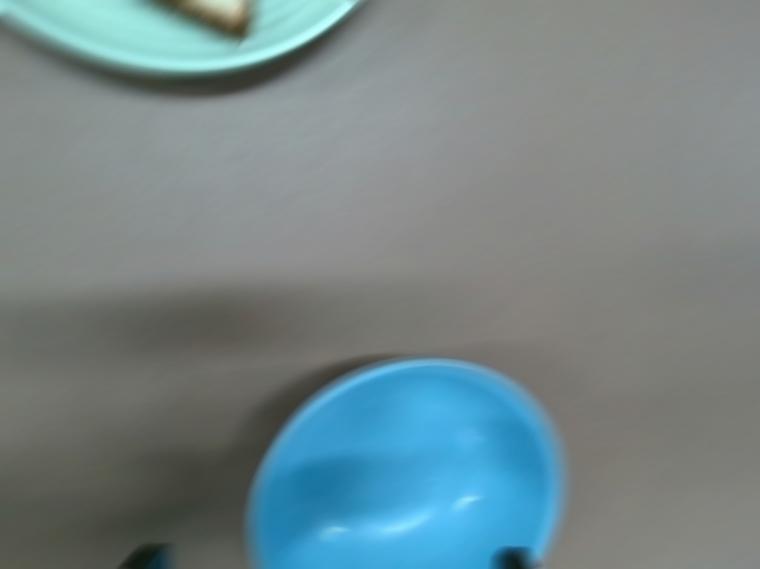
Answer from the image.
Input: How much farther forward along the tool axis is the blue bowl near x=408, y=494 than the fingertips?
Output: Estimated 0.115 meters.
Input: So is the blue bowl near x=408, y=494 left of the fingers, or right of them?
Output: Right, no doubt.
